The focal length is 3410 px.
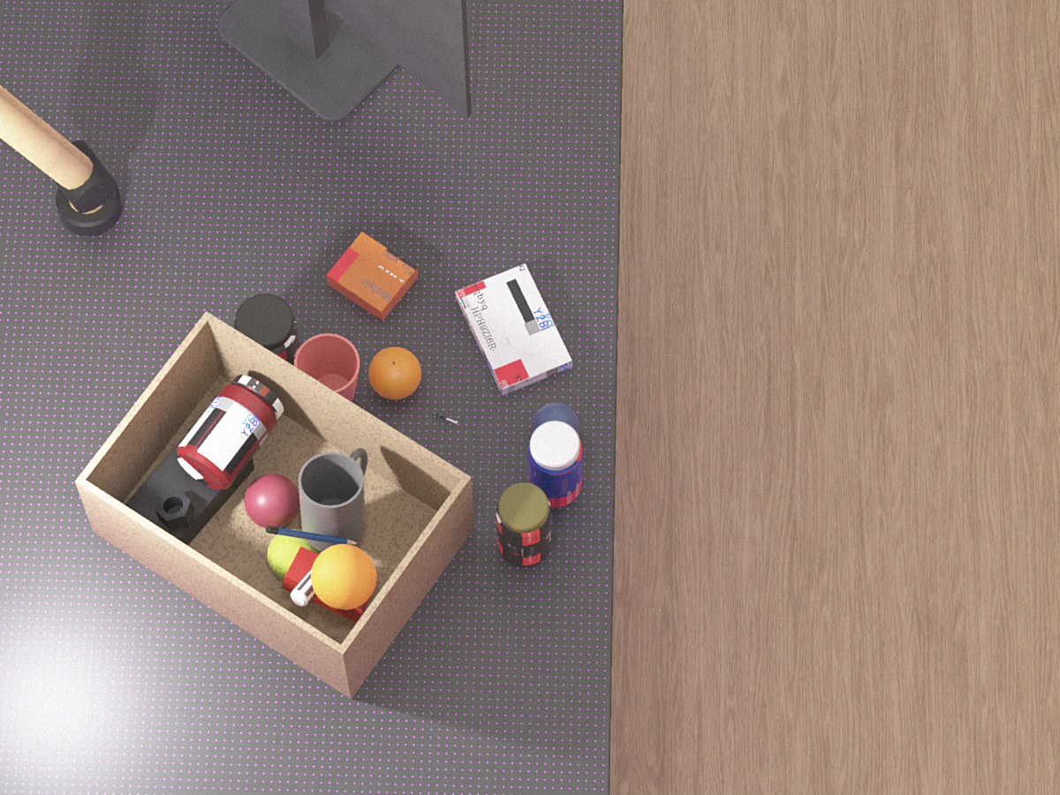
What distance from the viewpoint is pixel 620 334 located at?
4957 millimetres

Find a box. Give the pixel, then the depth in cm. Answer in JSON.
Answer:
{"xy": [513, 329], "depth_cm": 419.6}

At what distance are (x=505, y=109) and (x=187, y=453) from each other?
647 mm

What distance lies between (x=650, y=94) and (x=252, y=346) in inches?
49.43

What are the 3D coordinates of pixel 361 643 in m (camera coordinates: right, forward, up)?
(-0.194, 3.932, -0.284)

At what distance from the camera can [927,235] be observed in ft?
16.450

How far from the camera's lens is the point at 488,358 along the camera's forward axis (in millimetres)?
4181

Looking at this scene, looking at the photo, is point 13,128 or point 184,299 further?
point 184,299

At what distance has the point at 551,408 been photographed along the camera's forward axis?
412.0cm

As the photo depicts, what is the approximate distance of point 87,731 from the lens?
402.4 cm

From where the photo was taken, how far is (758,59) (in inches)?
201.84

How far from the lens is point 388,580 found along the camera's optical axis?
154.09 inches

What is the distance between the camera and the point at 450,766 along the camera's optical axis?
13.142 feet

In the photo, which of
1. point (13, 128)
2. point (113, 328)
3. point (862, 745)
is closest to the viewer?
point (13, 128)

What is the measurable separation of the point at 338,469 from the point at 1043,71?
1.591 m

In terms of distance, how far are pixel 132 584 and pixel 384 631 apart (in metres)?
0.324

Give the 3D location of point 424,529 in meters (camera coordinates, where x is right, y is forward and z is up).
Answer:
(-0.127, 4.115, -0.159)

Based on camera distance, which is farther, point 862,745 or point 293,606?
point 862,745
